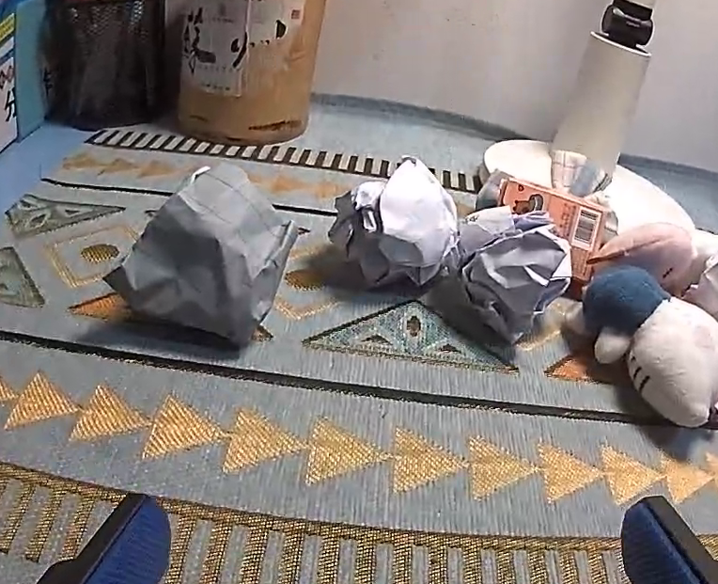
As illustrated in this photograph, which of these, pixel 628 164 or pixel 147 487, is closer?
pixel 147 487

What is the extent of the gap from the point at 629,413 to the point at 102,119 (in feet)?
1.27

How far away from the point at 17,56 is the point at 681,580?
0.43m

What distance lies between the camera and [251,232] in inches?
8.37

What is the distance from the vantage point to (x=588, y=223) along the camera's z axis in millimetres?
278

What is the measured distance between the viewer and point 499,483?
0.597 ft

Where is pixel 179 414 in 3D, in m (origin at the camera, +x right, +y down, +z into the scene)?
(-0.062, 0.041, 0.188)

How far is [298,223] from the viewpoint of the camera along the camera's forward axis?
0.30 meters

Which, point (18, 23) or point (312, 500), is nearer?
point (312, 500)

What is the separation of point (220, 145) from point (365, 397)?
238 millimetres

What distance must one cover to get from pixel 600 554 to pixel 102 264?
0.778 ft

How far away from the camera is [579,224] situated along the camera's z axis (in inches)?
10.97

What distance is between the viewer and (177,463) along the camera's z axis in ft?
0.56

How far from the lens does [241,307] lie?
0.21 meters

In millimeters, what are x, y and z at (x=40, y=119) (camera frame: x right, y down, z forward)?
(-241, -134, 377)

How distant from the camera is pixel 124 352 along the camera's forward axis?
0.21m

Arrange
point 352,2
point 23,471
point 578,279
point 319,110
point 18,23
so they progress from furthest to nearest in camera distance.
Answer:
point 319,110
point 352,2
point 18,23
point 578,279
point 23,471

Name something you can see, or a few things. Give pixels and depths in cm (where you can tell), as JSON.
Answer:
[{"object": "grey crumpled paper ball", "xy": [210, 256], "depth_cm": 20.3}, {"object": "bamboo pen holder", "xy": [252, 54], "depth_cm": 34.1}, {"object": "small pink carton", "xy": [562, 213]}, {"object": "mesh pen cup", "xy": [111, 54]}]
